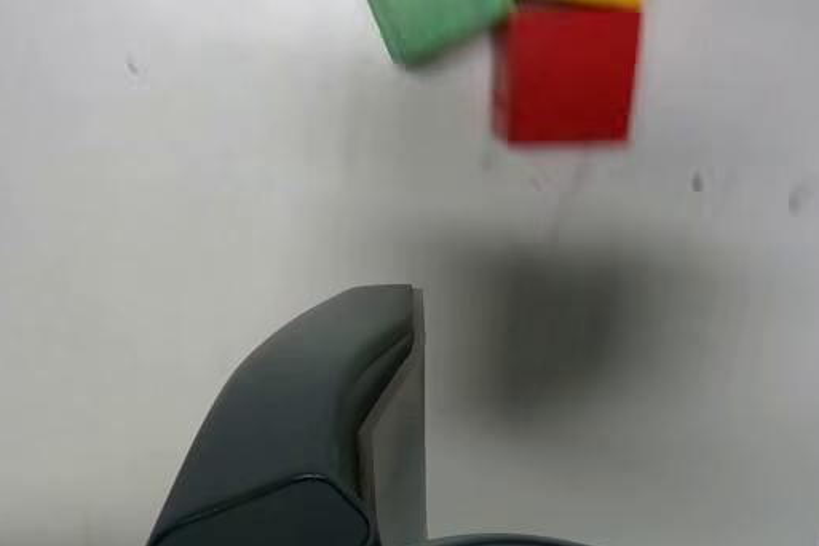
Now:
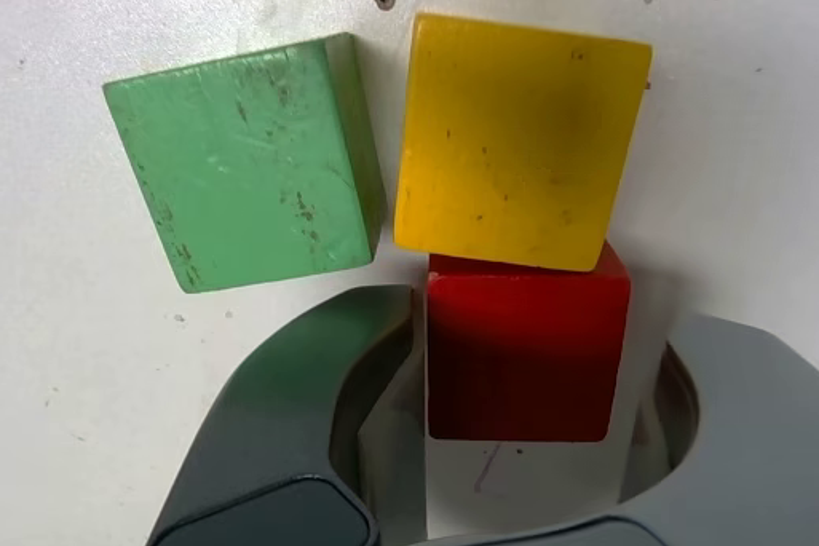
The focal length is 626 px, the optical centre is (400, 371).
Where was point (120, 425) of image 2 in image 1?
[262, 191]
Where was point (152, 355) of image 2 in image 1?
[289, 122]
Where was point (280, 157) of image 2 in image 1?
out of view
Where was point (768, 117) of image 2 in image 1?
out of view
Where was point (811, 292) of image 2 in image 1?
[769, 13]
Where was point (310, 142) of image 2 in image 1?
out of view
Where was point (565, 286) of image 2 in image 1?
out of view
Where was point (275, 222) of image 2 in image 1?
out of view
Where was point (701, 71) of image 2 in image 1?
out of view
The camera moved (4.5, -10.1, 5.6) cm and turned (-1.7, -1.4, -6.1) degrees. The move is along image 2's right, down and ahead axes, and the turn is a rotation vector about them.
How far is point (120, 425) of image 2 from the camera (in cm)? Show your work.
Match in image 1: (262, 191)
Lens distortion: small
Without the rotation = (262, 191) rotated by (1.7, 1.4, 6.1) degrees = (298, 159)
Disparity in y = 159 - 425 = -266 px
Pixels from centre = 159 - 371 = -212 px
Depth = (focal length * move down - pixels from centre * move ahead) / disparity = (626 * (-10.1) - (-212) * 5.6) / (-266) = (-6322.6 - (-1187.2)) / (-266) = -5135.4 / (-266) = 19.3 cm
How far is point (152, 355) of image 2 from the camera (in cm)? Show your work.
Match in image 1: (289, 122)
Lens distortion: small
Without the rotation = (289, 122) rotated by (1.7, 1.4, 6.1) degrees = (332, 91)
Disparity in y = 91 - 355 = -264 px
Pixels from centre = 91 - 371 = -280 px
Depth = (focal length * move down - pixels from centre * move ahead) / disparity = (626 * (-10.1) - (-280) * 5.6) / (-264) = (-6322.6 - (-1568)) / (-264) = -4754.6 / (-264) = 18.0 cm
